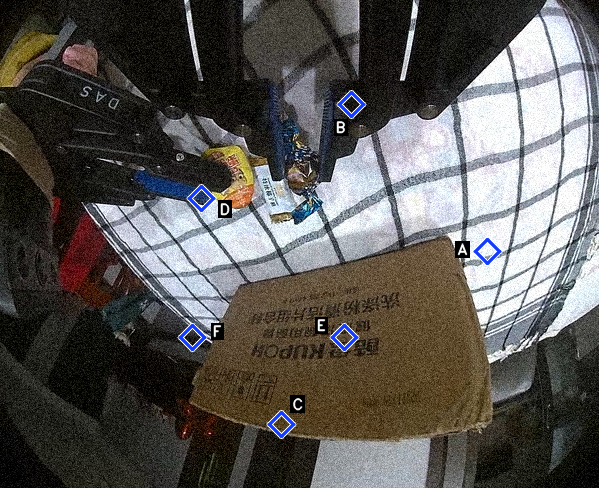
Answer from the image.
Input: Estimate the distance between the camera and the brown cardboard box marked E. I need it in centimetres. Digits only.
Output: 14.4
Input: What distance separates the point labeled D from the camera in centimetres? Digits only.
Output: 14.4
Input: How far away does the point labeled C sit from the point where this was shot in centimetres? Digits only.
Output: 10.7
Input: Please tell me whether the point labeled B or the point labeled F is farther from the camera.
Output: point labeled F
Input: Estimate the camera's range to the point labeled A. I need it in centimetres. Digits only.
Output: 17.0
